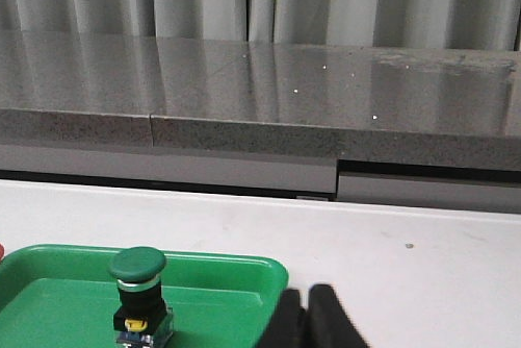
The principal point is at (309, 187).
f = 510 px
(1) Output the position of the green button relative to the camera: x, y, z in cm, axes x right, y down, z forward.
Solution: (-12.1, 5.4, 35.5)
